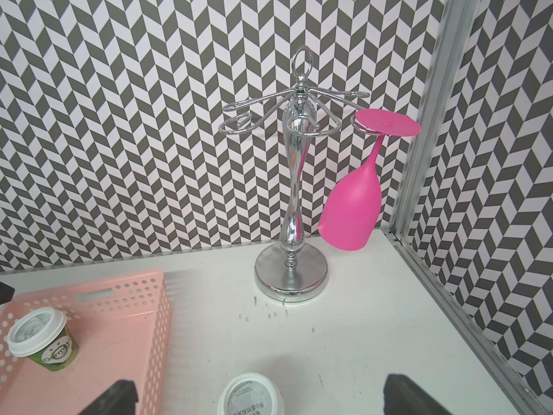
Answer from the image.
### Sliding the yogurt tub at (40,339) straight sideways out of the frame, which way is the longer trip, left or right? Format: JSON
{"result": "right"}

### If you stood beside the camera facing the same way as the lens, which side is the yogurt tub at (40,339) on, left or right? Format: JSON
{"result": "left"}

